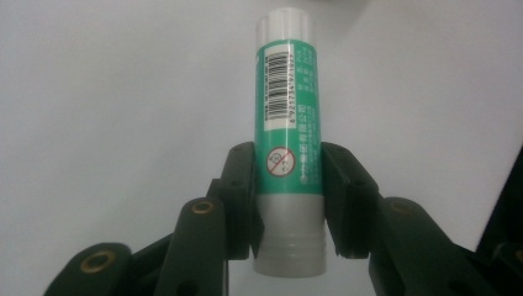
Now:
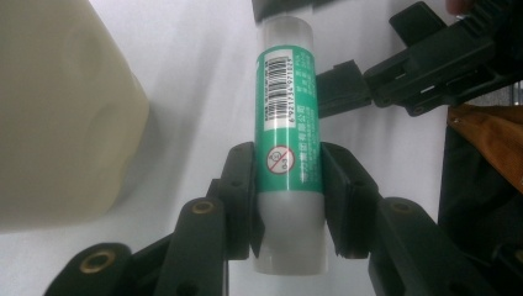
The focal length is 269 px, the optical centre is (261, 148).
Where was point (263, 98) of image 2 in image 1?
moved
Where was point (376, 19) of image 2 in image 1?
out of view
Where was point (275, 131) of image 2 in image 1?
moved
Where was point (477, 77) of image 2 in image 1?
moved
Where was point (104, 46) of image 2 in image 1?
out of view
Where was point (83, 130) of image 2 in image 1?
out of view
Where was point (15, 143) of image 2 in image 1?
out of view
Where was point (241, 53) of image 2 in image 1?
out of view
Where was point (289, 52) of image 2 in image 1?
moved
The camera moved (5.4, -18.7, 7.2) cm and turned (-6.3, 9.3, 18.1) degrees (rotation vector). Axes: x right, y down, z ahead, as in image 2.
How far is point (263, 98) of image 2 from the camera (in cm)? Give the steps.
Same point in image 1: it moved, so can't triangulate
Depth: about 8.8 cm
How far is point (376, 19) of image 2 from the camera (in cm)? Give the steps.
Same point in image 1: out of view, so can't triangulate
Depth: about 20.3 cm
